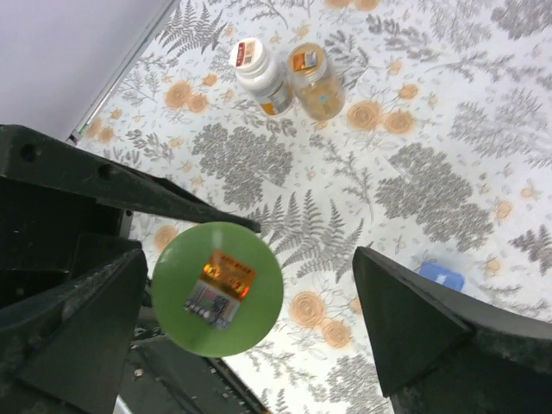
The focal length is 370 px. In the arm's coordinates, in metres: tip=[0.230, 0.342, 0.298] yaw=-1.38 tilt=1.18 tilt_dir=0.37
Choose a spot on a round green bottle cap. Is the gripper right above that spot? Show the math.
Round green bottle cap: pixel (210, 342)
Where the gripper would land: (249, 257)
Offset right in the image ≈ -0.010 m
Offset up in the image ≈ -0.032 m
Image right, in the arm's axes = (cos(yaw), sin(yaw)) = (cos(-1.38), sin(-1.38)) = (0.190, -0.982)
Image up, in the arm's axes = (-sin(yaw), cos(yaw)) = (0.982, 0.190)
Move = offset right × image right + offset up × image up = -0.010 × (0.190, -0.982) + (-0.032) × (0.982, 0.190) = (-0.033, 0.004) m
New position = tip + move = (0.230, 0.342) + (-0.033, 0.004) = (0.197, 0.346) m
Distance to move = √((-0.033)² + 0.004²) = 0.033 m
Lined up (within 0.02 m)? 0.033 ≥ 0.02, so no
